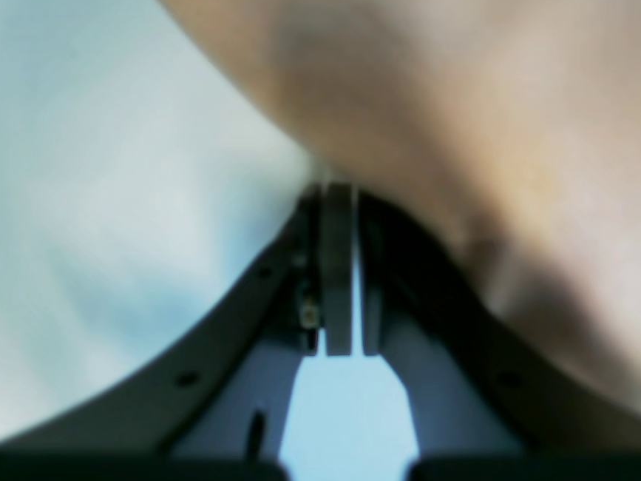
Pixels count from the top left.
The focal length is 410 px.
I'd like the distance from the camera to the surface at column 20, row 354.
17.2 cm.
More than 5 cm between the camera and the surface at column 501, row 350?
Yes.
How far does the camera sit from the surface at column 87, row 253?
15.6 cm.
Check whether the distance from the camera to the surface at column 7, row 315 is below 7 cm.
No.
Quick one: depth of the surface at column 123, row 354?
16.3 cm.
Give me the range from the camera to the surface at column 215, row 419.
5.6 cm.
